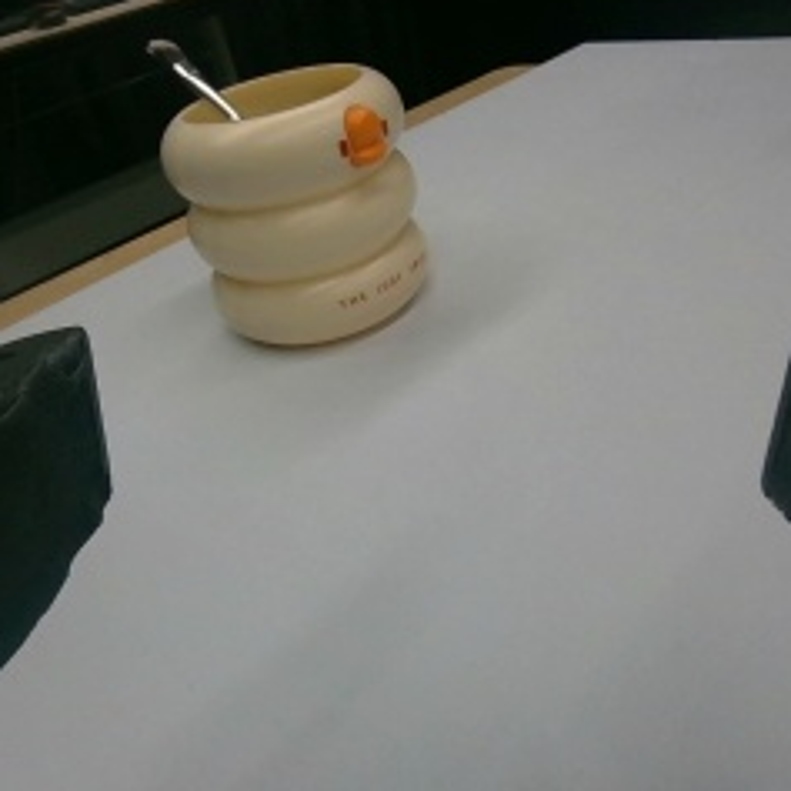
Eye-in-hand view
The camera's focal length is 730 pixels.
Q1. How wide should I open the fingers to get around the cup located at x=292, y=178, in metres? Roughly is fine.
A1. 0.10 m

